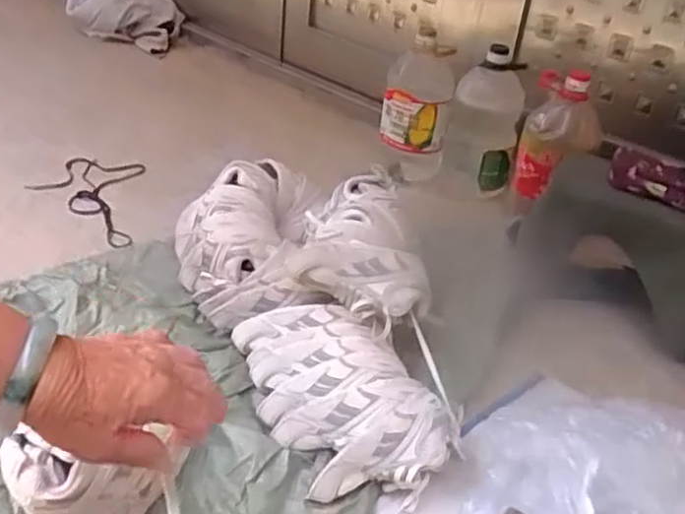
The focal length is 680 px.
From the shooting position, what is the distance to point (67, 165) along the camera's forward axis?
1564 mm

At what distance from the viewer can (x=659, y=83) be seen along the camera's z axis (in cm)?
143.3

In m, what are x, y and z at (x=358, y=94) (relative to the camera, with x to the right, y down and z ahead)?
(0.046, -0.455, 1.893)

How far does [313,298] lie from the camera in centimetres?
103.6

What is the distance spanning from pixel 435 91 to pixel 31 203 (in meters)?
0.931

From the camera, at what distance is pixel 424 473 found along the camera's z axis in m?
0.888

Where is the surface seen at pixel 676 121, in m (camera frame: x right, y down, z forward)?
(0.729, -0.295, 1.456)

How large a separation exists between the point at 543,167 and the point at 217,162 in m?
0.757

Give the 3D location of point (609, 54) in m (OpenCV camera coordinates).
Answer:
(0.600, -0.454, 1.504)

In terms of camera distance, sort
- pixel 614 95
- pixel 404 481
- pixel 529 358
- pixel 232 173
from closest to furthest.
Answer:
pixel 404 481 → pixel 529 358 → pixel 232 173 → pixel 614 95

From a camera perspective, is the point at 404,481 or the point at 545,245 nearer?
the point at 404,481

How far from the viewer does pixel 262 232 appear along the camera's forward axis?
1.109 meters

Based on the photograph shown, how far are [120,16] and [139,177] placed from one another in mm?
1026

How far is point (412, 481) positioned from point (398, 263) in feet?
0.969

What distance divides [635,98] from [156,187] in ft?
3.530

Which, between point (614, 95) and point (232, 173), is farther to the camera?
point (614, 95)

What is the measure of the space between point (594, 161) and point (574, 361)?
1.543 ft

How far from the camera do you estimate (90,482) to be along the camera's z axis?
2.435 feet

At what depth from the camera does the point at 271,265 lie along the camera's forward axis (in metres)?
1.082

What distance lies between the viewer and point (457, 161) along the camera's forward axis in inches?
62.61

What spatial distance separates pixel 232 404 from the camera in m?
0.978

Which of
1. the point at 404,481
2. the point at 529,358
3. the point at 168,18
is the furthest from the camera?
the point at 168,18
